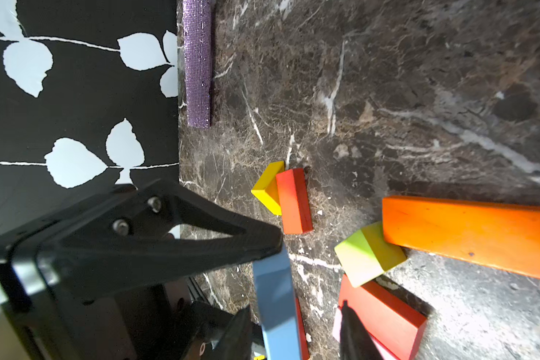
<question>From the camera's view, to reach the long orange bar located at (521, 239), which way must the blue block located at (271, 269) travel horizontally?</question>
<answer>Right.</answer>
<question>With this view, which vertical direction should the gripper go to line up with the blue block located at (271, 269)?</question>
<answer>Up.</answer>
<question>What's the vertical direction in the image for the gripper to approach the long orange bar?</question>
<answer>Up.</answer>
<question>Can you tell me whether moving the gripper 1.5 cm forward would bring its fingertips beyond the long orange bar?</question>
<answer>Nope.</answer>
